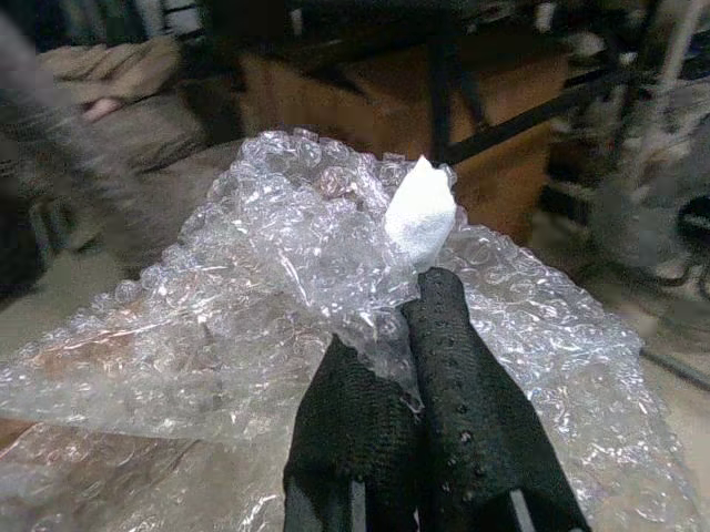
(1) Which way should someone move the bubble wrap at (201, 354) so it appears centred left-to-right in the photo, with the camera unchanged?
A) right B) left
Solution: A)
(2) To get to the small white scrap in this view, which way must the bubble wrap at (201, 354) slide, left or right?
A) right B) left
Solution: A)
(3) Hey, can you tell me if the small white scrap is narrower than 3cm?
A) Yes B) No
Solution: A)
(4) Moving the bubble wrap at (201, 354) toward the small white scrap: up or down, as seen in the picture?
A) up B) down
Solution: A)
